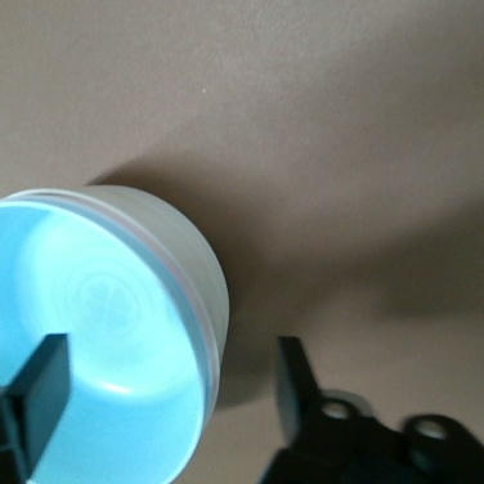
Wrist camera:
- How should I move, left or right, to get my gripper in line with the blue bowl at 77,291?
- left
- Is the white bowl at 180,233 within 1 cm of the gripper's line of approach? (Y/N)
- N
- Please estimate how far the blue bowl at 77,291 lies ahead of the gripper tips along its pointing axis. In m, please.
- about 0.048 m
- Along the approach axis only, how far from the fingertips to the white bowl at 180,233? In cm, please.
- about 2.9 cm
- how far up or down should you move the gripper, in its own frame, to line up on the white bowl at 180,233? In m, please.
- up: 0.035 m
